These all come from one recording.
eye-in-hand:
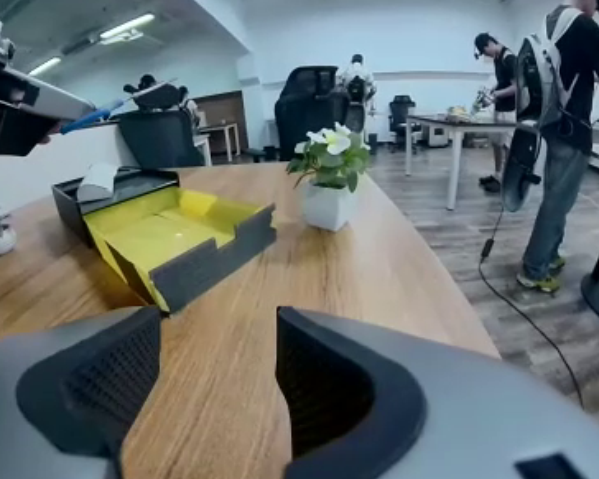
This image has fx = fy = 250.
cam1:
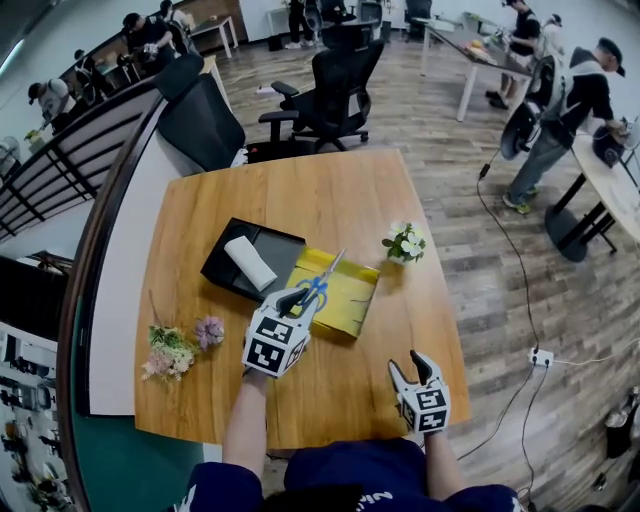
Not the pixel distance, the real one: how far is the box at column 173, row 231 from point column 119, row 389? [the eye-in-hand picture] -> Roughly 12.7 inches in a straight line.
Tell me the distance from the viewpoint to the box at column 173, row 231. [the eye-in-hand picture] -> Approximately 14.1 inches.
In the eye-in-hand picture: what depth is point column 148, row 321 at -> Somewhere near 3.6 inches.
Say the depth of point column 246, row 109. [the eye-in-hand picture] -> The depth is 168.6 inches.
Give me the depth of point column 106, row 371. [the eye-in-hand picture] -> 2.5 inches or so.
